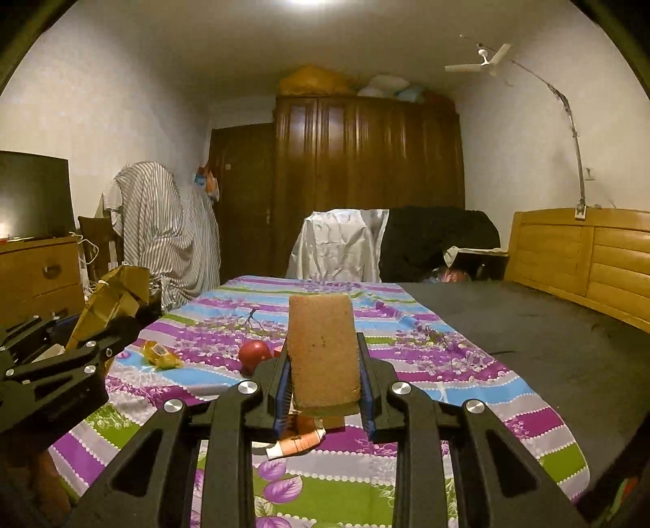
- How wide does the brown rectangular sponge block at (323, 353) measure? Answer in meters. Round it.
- 0.03 m
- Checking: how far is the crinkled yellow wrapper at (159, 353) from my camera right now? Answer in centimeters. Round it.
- 41 cm
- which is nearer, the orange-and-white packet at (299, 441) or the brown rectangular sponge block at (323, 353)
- the brown rectangular sponge block
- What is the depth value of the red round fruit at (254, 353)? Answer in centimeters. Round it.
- 45 cm
